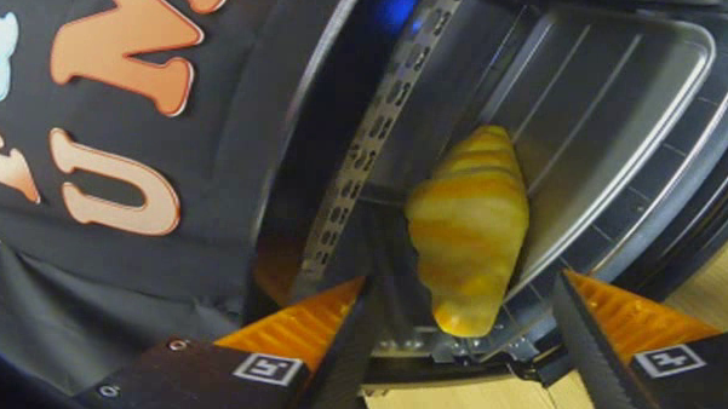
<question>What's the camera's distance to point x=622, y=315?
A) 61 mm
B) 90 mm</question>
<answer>B) 90 mm</answer>
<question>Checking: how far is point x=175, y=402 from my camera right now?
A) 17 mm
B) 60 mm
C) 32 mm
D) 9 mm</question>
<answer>B) 60 mm</answer>
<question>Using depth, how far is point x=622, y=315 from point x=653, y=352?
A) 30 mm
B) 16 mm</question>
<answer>A) 30 mm</answer>
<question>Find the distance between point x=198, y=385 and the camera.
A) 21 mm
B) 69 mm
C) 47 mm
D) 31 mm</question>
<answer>B) 69 mm</answer>
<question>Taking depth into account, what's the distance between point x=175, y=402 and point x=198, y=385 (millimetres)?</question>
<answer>10 mm</answer>
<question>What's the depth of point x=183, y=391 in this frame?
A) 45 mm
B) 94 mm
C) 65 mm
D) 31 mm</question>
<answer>C) 65 mm</answer>
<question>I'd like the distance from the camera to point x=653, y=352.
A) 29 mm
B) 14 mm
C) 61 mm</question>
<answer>C) 61 mm</answer>
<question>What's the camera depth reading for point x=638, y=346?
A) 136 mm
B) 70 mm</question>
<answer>B) 70 mm</answer>
